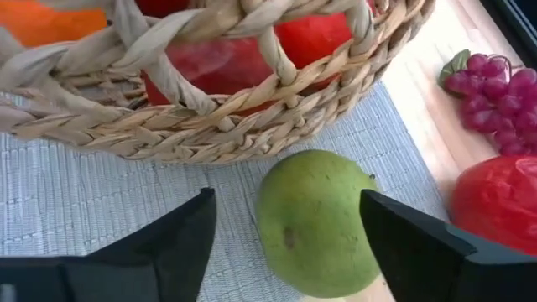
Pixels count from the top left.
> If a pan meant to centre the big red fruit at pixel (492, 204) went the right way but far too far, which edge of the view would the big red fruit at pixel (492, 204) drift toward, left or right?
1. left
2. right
1
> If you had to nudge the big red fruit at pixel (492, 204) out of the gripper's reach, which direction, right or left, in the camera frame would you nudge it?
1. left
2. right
2
